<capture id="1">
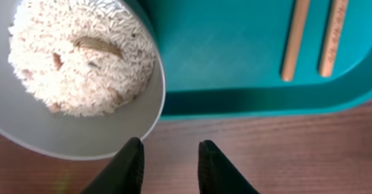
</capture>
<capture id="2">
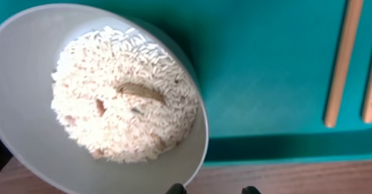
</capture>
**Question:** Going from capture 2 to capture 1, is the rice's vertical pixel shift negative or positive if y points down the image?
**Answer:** Negative

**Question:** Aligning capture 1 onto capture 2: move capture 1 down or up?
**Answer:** Down

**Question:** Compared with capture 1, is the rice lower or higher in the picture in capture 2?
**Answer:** Lower

